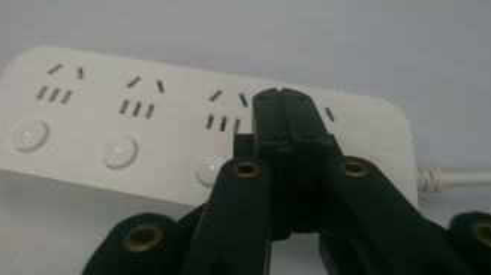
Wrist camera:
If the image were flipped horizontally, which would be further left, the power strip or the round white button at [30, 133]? the power strip
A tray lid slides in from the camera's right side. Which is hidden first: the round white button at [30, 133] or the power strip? the power strip
